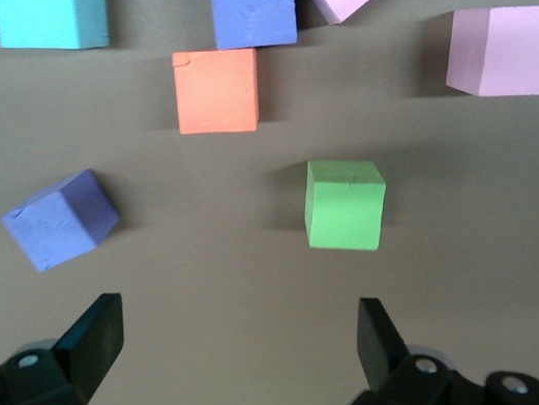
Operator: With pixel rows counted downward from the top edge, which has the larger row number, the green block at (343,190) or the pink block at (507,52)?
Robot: the green block
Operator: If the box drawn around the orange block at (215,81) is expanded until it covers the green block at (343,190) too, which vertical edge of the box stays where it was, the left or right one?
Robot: left
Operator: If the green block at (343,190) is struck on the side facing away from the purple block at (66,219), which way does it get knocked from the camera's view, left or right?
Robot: left
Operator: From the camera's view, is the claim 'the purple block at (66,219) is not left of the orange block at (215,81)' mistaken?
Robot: yes
